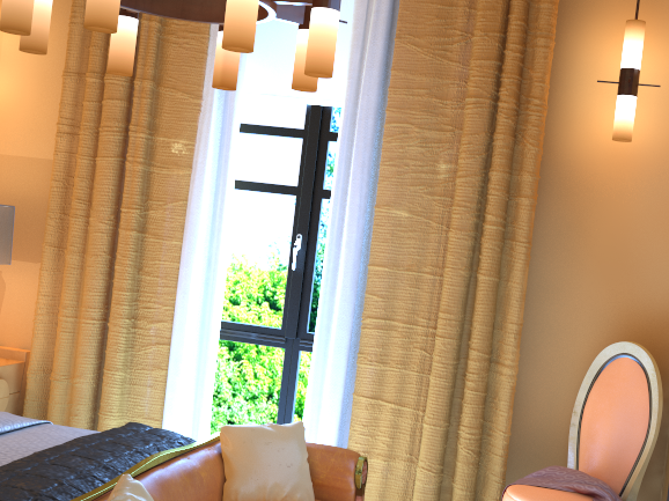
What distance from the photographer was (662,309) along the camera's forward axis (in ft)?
15.3

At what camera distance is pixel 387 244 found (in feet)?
15.8

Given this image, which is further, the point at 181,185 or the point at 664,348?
the point at 181,185

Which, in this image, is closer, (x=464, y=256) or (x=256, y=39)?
(x=464, y=256)

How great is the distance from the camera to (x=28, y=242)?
5.44 m

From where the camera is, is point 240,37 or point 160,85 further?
point 160,85

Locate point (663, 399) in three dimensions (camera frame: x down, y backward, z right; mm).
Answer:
(686, -4666, 1513)

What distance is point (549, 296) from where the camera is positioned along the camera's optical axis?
15.7 ft

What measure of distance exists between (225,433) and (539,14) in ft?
7.64

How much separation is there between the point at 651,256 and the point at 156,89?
2.52 meters

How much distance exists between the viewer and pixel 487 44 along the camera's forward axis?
15.3 ft

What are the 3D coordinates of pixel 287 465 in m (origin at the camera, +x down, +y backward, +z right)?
(0.84, -4.00, -0.18)

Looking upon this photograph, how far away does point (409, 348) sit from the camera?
4.82 metres

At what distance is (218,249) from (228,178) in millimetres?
353

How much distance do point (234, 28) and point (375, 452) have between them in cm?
264

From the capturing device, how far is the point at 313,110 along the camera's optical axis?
5.32m

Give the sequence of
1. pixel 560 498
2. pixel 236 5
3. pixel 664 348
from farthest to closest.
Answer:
pixel 664 348 → pixel 560 498 → pixel 236 5

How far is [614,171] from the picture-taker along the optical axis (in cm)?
473

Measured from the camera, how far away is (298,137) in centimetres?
536

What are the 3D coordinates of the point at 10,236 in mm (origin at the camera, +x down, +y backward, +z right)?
(-70, -5206, -1622)

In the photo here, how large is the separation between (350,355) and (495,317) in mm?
727

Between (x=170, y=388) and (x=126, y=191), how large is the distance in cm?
99

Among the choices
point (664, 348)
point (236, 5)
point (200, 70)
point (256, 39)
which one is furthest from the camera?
point (256, 39)
